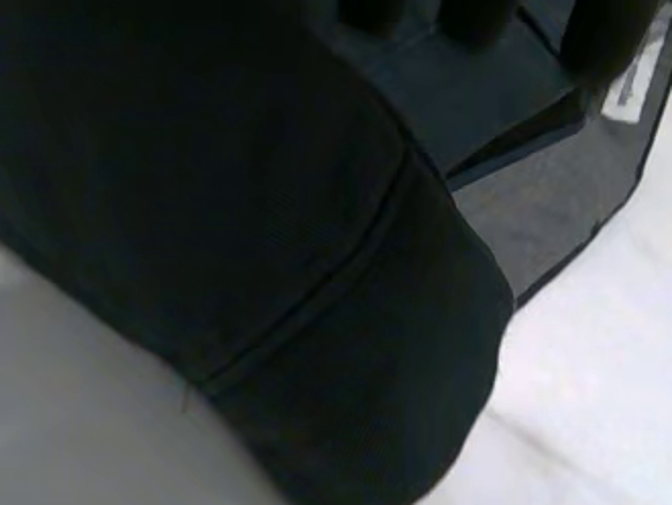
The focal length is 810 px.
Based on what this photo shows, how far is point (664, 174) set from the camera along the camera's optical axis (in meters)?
0.43

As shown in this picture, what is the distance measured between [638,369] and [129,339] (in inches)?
7.27

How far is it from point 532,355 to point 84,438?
14.5cm

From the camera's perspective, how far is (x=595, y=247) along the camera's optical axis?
0.32 m

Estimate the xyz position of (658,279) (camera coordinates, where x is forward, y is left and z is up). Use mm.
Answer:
(333, -128, -11)

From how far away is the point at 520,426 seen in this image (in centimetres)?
22.3

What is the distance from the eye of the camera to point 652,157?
435 mm

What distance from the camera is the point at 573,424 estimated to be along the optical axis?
0.24 meters

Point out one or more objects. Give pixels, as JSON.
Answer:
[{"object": "cloth", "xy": [206, 167]}]

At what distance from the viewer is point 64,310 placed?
16.1 cm

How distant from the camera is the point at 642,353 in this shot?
287 mm

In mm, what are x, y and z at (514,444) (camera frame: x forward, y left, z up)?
(217, -46, -51)

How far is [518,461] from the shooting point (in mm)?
213
